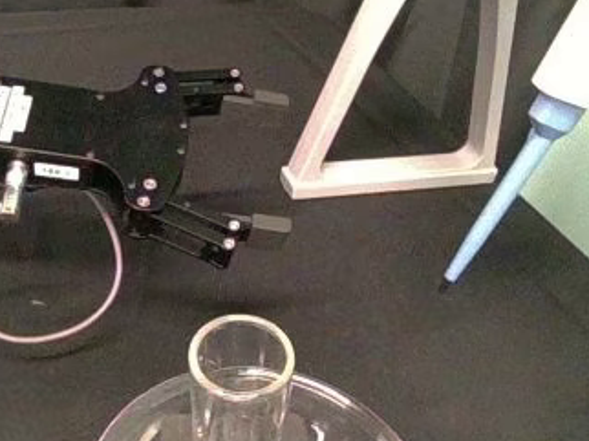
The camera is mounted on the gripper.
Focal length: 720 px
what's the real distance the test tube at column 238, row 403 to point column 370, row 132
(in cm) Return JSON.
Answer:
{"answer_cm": 49.2}
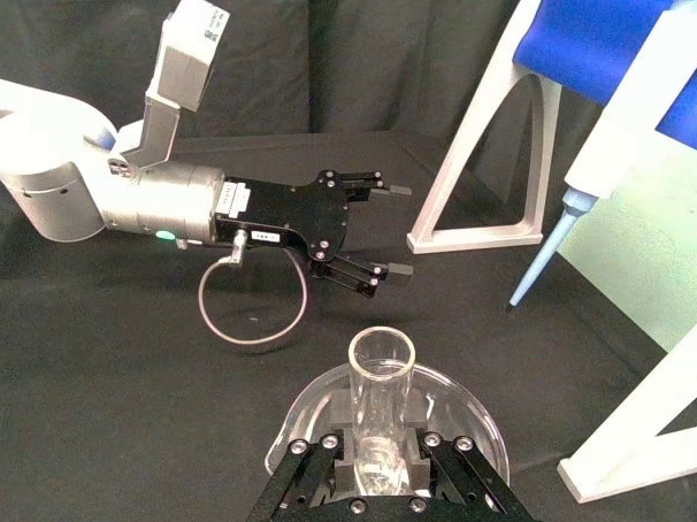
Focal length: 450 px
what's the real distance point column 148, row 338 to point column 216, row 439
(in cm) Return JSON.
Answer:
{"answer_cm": 11.6}
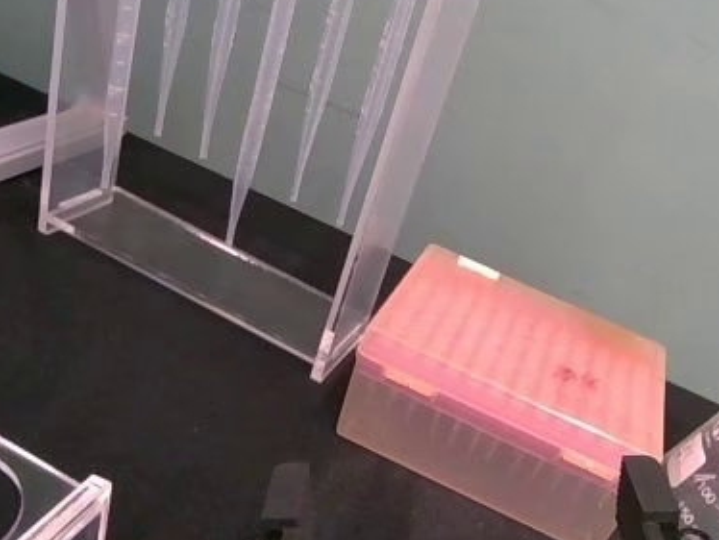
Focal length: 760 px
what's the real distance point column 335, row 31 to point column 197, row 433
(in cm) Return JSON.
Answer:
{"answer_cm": 16.5}
